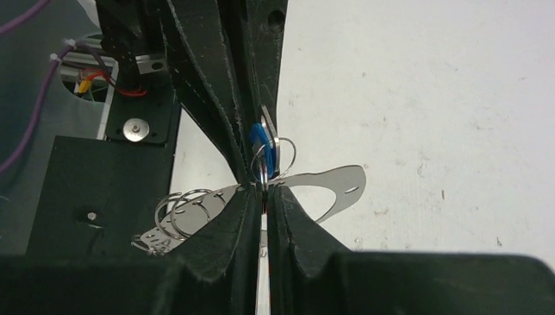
- depth to the surface at (21, 140): 409 mm
- viewer distance to the surface at (419, 86): 542 mm
- the surface at (334, 233) depth from viewpoint: 449 mm
- the surface at (452, 166) distance from viewpoint: 511 mm
- d(the surface at (21, 140), the surface at (452, 166)): 535 mm
- line length the surface at (367, 7) to the surface at (419, 86): 148 mm
- the surface at (154, 81) distance from the surface at (334, 233): 279 mm
